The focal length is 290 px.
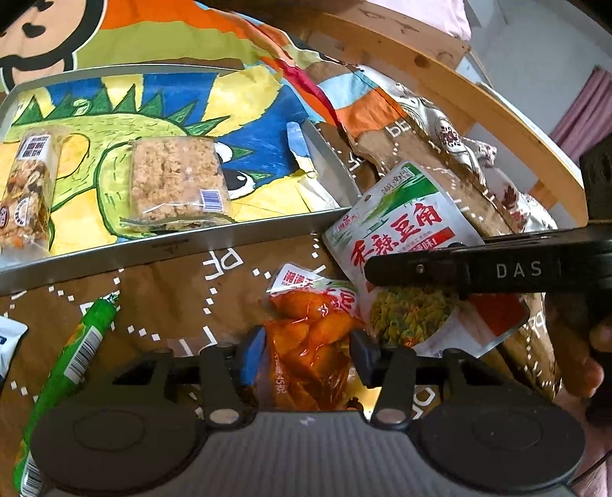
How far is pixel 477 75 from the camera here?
435 mm

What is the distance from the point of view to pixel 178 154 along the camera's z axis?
209mm

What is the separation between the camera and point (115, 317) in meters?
0.147

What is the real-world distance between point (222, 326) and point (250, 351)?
6.2cm

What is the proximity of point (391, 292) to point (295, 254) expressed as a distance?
8.3 centimetres

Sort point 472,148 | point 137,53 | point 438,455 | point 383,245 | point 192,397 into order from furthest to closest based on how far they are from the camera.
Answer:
point 472,148 > point 137,53 > point 383,245 > point 192,397 > point 438,455

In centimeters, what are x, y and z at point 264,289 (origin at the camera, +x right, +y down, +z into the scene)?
(-3.0, 1.6, 19.4)

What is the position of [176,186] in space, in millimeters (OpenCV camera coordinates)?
(-99, -59, 191)

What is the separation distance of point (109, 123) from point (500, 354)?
445 mm

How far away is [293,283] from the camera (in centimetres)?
19.8

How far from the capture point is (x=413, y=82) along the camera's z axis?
0.412 meters

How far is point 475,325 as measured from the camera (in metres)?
0.131

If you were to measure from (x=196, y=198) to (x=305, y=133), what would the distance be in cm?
16.5

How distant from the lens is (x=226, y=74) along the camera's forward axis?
29.7cm

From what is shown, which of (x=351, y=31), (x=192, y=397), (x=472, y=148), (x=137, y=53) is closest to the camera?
(x=192, y=397)

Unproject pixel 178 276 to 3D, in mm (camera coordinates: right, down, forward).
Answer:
(-88, 7, 178)

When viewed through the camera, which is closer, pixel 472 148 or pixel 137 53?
pixel 137 53

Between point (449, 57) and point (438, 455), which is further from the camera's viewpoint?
point (449, 57)

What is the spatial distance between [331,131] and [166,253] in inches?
10.01

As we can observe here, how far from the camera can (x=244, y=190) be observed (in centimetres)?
24.5

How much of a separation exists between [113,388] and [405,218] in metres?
0.181

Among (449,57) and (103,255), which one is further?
(449,57)

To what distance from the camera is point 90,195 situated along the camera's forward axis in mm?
173
